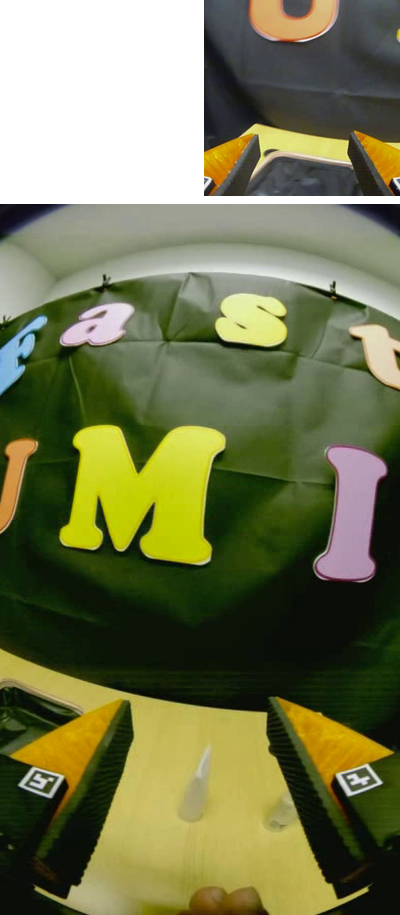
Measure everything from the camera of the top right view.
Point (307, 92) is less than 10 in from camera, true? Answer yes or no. No.
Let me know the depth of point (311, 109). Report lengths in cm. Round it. ~55 cm.
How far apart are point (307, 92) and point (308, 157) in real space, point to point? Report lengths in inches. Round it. ~8 in.
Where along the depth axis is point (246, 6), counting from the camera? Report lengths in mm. ~494 mm.
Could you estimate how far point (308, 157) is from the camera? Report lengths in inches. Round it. ~16 in.
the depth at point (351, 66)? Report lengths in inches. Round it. ~18 in.
